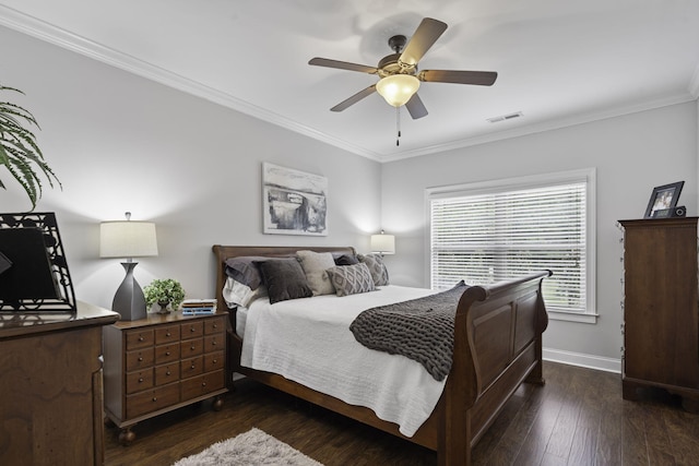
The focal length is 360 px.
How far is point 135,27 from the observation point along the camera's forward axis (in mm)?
2355

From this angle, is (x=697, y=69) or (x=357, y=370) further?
(x=697, y=69)

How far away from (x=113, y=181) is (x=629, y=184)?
462cm

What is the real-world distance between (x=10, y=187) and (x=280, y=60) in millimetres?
1925

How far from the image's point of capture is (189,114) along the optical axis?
10.3 ft

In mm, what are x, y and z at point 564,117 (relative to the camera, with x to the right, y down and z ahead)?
(2303, -1242, 3895)

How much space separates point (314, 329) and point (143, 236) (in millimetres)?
1343

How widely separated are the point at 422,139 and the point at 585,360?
10.1ft

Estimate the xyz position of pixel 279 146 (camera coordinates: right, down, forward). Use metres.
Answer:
(-0.77, -0.94, 3.95)

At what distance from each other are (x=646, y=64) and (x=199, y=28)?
332cm

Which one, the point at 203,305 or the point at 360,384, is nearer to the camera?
the point at 360,384

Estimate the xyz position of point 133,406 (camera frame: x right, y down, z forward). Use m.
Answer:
(-1.38, 1.11, 2.32)

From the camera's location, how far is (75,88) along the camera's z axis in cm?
252

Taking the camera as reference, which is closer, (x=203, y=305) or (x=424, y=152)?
(x=203, y=305)

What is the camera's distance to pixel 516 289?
2.59m

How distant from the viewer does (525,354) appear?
2.92 metres

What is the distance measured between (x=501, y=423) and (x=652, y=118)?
3.22m

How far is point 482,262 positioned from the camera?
4582mm

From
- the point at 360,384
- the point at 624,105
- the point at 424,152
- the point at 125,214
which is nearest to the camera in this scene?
the point at 360,384

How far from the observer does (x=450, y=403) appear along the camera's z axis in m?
1.84

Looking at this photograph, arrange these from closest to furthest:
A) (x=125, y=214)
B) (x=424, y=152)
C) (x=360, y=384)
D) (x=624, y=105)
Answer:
(x=360, y=384), (x=125, y=214), (x=624, y=105), (x=424, y=152)

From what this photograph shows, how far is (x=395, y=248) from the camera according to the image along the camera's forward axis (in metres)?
5.32

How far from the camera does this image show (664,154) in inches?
135
